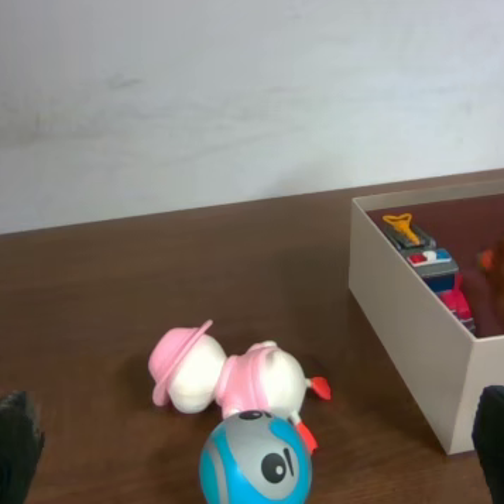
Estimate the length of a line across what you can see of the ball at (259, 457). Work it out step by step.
True size ≈ 5.5 cm
Edges: (201, 457), (308, 457)
Size in the image = 308 − 201 = 107 px
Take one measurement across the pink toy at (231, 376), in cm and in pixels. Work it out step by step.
True size ≈ 10.4 cm
Edges: (151, 353), (302, 398)
Size in the image = √((302 − 151)² + (398 − 353)²) = 158 px
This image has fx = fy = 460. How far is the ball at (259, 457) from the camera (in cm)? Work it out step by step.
Depth = focal length × true size ÷ size in the image = 460 × 5.5 ÷ 107 = 23.6 cm
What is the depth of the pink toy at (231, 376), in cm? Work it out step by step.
Depth = focal length × true size ÷ size in the image = 460 × 10.4 ÷ 158 = 30.3 cm
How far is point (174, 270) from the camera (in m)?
0.49
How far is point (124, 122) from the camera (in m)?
0.56
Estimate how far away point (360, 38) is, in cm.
56.9
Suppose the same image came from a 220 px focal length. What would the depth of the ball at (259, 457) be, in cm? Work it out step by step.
Depth = focal length × true size ÷ size in the image = 220 × 5.5 ÷ 107 = 11.3 cm
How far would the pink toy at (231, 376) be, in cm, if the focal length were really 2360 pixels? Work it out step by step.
Depth = focal length × true size ÷ size in the image = 2360 × 10.4 ÷ 158 = 155.3 cm
